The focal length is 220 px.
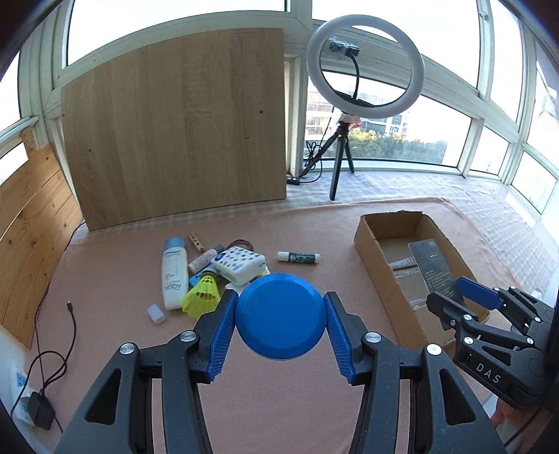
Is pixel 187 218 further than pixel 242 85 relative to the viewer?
Yes

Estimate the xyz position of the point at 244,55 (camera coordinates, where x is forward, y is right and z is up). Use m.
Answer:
(0.312, -0.072, 0.367)

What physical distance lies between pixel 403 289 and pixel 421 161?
70.3 cm

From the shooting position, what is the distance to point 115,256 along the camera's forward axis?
35.9 cm

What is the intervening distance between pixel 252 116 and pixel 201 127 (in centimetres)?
10.7

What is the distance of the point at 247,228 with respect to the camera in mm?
429

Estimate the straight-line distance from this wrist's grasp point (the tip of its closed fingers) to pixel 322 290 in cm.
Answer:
21.1

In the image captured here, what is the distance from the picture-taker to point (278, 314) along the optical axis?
0.321 ft

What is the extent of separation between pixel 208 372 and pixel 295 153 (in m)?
0.560

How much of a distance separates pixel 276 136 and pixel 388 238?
321mm

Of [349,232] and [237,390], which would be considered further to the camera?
[349,232]

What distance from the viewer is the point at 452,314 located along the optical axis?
0.116 m

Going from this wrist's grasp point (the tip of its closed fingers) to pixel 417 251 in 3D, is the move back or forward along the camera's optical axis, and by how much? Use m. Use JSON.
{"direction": "forward", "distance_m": 0.041}

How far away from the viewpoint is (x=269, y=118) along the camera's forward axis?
40.1cm

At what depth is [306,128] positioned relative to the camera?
543 millimetres

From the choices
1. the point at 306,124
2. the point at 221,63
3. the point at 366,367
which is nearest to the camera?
the point at 366,367

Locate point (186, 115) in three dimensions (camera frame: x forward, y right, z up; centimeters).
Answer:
(35.6, -19.2, 25.0)

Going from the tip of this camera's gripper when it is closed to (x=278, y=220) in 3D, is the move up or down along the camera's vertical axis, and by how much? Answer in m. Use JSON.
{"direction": "up", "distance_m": 0.071}

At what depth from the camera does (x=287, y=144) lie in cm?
54.4

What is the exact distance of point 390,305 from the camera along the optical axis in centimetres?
27.8

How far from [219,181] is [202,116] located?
150 millimetres

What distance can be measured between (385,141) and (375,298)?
1.953 ft

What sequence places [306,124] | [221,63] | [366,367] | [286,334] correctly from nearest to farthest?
[366,367] < [286,334] < [221,63] < [306,124]

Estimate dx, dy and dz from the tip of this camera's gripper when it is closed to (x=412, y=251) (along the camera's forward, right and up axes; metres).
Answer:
(0.040, 0.121, 0.022)

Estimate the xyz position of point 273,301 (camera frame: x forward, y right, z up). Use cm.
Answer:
(10.1, -0.4, -3.1)

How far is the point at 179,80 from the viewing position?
0.310m

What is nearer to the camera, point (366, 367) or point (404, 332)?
point (366, 367)
